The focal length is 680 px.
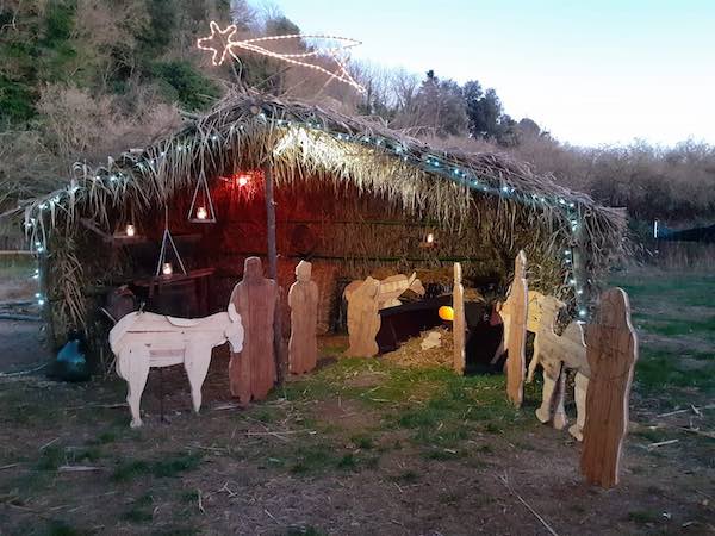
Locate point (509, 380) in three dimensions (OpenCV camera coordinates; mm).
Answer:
(1452, 1077, 6539)

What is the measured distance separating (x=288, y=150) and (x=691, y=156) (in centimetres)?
2255

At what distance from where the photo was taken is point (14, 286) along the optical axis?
15617 millimetres

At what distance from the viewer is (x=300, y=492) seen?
4.50 metres

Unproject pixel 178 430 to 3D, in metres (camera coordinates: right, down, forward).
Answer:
(-1.52, 1.38, 5.79)

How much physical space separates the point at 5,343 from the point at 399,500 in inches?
300

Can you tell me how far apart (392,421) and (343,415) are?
49cm

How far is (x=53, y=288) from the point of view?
24.9 ft

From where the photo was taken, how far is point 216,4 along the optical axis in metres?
26.9

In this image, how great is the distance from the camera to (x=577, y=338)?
5.45m

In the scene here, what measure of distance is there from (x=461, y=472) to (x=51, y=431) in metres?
3.50

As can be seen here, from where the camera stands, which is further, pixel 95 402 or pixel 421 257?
pixel 421 257

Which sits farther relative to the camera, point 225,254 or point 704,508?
point 225,254

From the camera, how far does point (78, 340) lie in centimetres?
754

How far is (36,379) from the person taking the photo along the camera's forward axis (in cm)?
769

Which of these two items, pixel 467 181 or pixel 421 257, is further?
pixel 421 257

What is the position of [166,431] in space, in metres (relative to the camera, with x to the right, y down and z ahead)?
(-1.60, 1.37, 5.74)

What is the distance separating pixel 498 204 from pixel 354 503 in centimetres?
434

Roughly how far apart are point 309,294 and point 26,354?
4.12 metres

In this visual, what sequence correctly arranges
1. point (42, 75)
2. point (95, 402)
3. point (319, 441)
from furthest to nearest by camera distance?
point (42, 75)
point (95, 402)
point (319, 441)

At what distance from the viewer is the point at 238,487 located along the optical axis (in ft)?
15.1

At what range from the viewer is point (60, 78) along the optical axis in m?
19.6

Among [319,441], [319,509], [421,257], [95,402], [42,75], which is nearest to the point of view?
[319,509]
